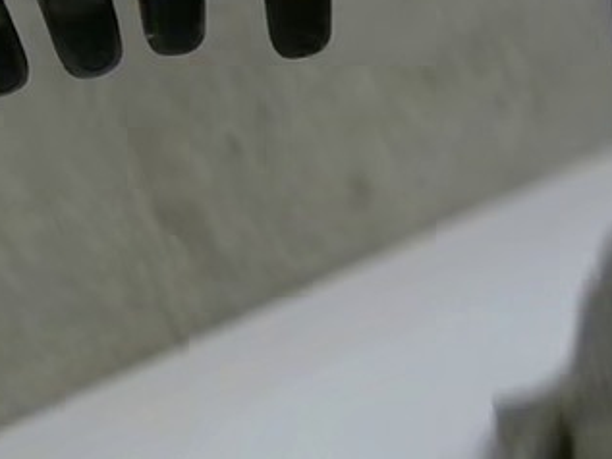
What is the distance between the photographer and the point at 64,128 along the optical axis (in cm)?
60.7

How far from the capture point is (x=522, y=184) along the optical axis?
846 mm

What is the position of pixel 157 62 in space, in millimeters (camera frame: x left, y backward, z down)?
(123, -639, -137)

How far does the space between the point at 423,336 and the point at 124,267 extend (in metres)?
0.25

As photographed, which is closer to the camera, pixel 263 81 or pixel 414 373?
pixel 414 373

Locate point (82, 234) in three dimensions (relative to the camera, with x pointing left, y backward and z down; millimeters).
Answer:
(181, -617, 5)

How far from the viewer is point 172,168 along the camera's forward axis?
65.2 centimetres

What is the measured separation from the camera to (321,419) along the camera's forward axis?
508mm

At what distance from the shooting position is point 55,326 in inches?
23.99

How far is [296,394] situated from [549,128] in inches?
19.15

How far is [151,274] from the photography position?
0.65 metres

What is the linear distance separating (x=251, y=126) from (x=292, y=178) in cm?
6.2

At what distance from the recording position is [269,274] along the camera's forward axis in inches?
27.58

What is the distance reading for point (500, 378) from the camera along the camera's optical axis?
51.1 cm

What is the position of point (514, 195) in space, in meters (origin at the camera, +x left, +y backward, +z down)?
(-0.228, -0.831, -0.036)

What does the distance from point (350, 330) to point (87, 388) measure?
221 mm

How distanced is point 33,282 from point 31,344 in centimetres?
5.0

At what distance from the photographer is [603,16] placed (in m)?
0.89

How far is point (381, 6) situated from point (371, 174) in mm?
160

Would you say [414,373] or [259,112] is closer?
[414,373]
